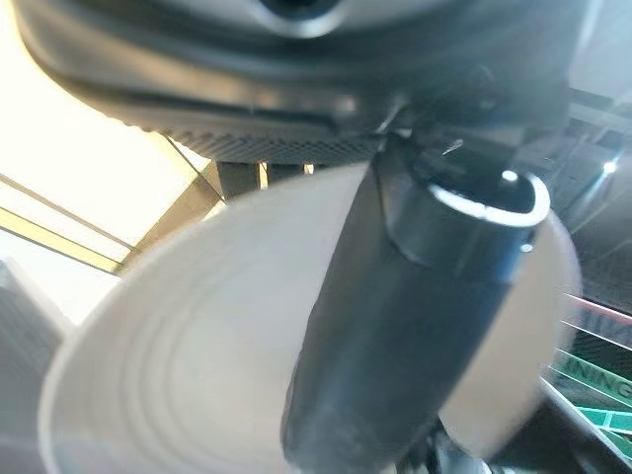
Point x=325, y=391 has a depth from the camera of 3.0 inches.
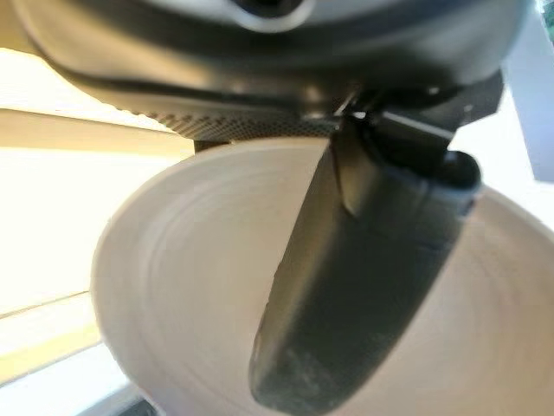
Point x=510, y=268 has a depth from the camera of 3.7 inches.
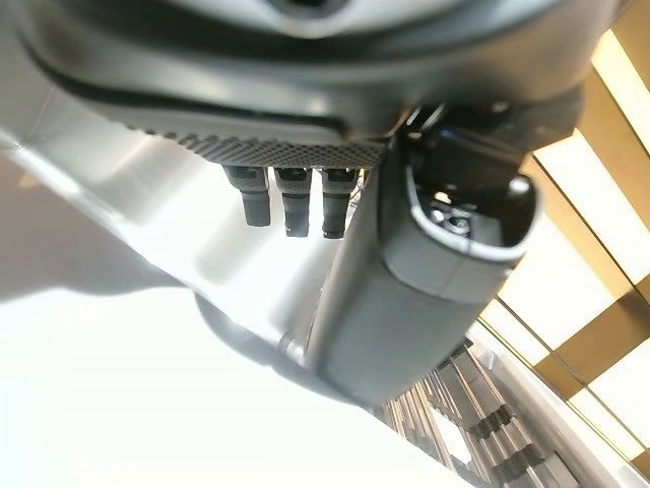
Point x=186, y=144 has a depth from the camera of 2.9 inches.
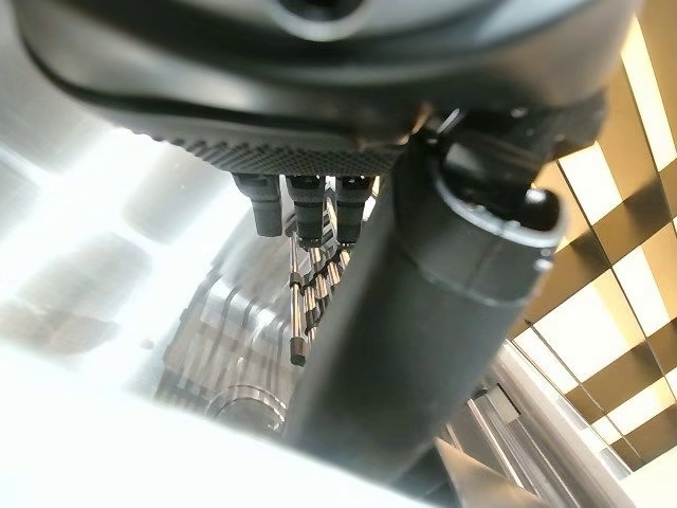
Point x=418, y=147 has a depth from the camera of 2.3 inches.
